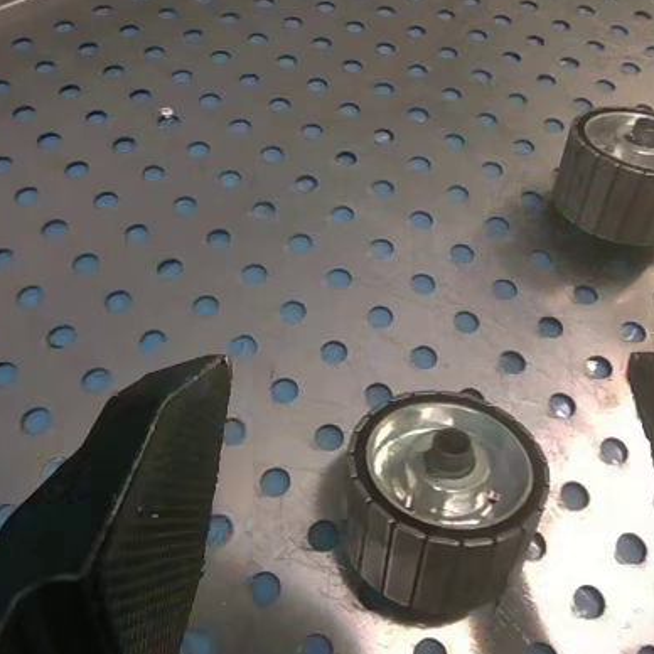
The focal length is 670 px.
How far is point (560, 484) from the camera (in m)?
0.14
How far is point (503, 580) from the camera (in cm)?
11.8
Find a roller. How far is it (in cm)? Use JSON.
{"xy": [445, 499], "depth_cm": 11.3}
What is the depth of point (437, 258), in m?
0.17
